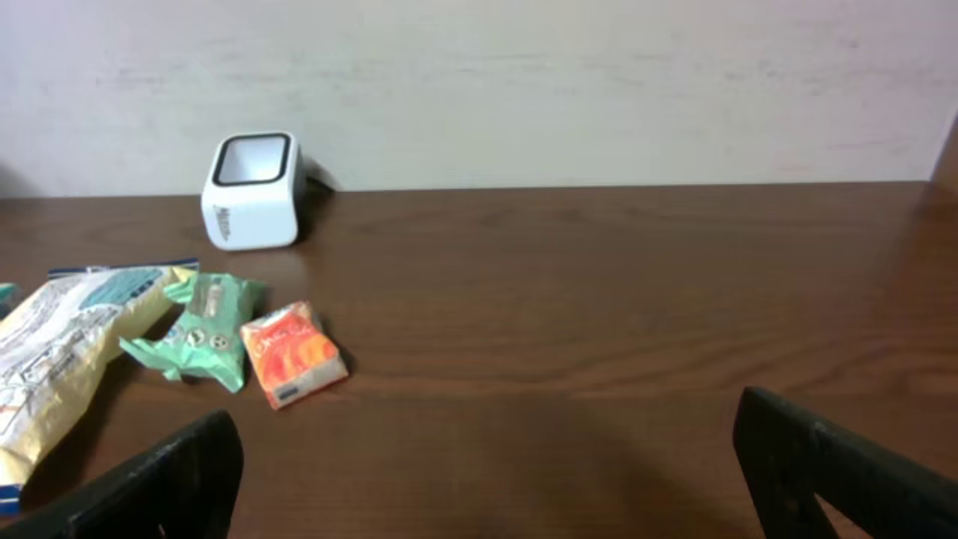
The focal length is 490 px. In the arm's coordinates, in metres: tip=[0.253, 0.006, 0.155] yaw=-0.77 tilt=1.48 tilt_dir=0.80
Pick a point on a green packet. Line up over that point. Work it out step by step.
Green packet: at (201, 351)
Spot straight below the gripper: below the picture
Gap right in the picture ≈ -0.188 m
Gap up in the picture ≈ 0.188 m
Picture right, in the arm's axes = (cos(yaw), sin(yaw)) = (cos(-0.77), sin(-0.77)) = (0.718, -0.696)
Picture up, in the arm's axes = (-sin(yaw), cos(yaw)) = (0.696, 0.718)
Move = gap right × picture right + gap up × picture up = -0.188 × (0.718, -0.696) + 0.188 × (0.696, 0.718) = (-0.004, 0.266) m
Goal = tip + move = (0.253, 0.006) + (-0.004, 0.266) = (0.249, 0.272) m
Distance to move = √((-0.004)² + 0.266²) = 0.266 m
Lined up before moving (within 0.02 m)? 0.266 ≥ 0.02, so no
